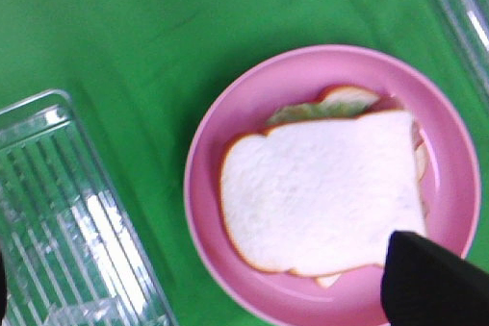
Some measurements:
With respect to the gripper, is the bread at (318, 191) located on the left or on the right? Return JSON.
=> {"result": "right"}
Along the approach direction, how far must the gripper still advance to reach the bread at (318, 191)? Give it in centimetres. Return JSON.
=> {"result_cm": 17.9}
